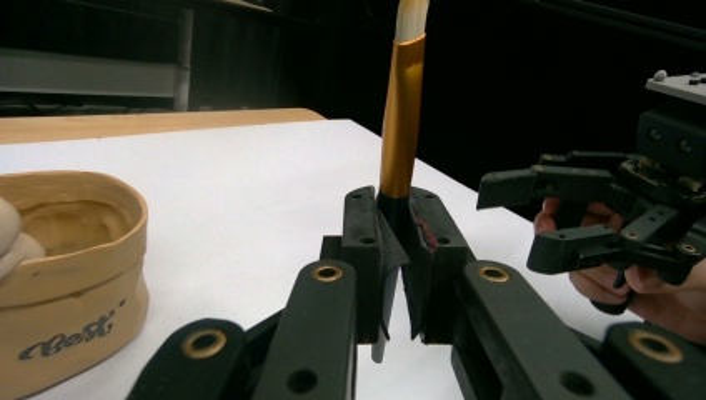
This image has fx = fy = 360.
Question: Compared with the point at 312,147, is the thin brush at 402,117 closer to the camera? (Y/N)
Answer: Y

Question: Compared with the point at 178,172, is the point at 502,219 closer to the camera? (Y/N)
Answer: N

Question: Compared with the point at 9,252, is the point at 660,170 closer to the camera? (Y/N)
Answer: N

Question: Compared with the point at 20,84, is the point at 273,180 closer to the camera? (Y/N)
Answer: Y

